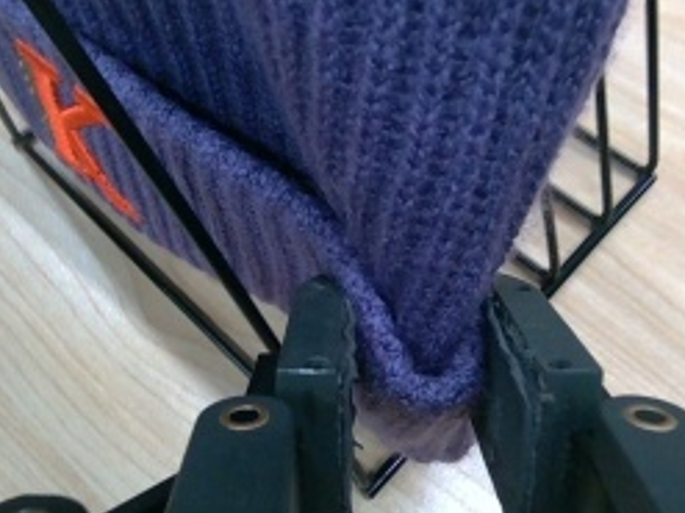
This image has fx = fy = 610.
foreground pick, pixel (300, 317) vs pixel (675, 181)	Pixel (300, 317).
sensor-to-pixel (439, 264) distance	0.077m.
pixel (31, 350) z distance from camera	0.201m.
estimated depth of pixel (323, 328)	0.079m.
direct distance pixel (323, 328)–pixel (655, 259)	0.176m.
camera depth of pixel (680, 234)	0.217m.
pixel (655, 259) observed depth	0.212m.
